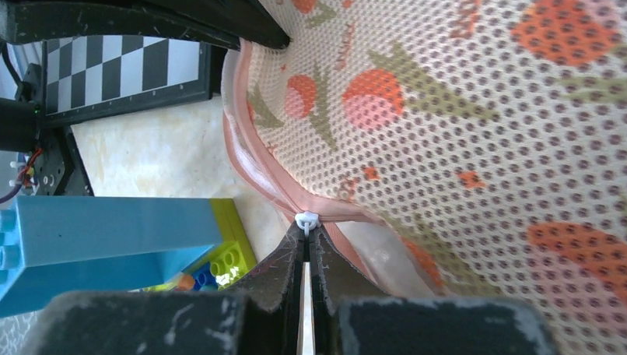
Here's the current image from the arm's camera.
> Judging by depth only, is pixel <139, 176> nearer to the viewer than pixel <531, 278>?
nope
